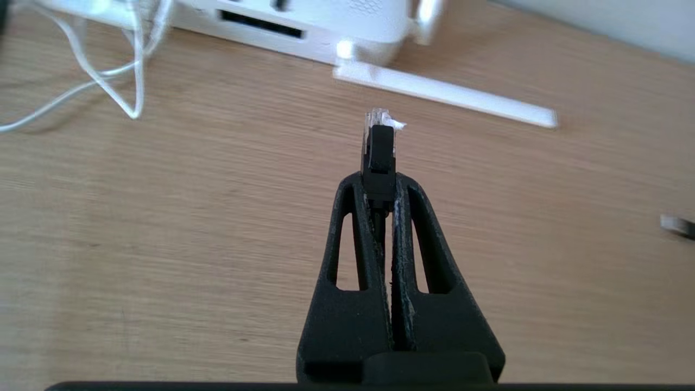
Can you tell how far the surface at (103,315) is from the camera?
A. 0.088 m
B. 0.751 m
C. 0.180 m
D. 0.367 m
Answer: C
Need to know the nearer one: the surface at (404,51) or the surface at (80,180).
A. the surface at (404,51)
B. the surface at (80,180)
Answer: B
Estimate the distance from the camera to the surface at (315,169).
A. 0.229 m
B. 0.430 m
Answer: A
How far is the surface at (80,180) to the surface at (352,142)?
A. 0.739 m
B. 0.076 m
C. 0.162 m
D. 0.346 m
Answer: C
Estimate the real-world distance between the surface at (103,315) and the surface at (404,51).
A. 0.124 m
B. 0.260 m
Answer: B
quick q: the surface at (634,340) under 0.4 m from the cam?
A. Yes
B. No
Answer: A
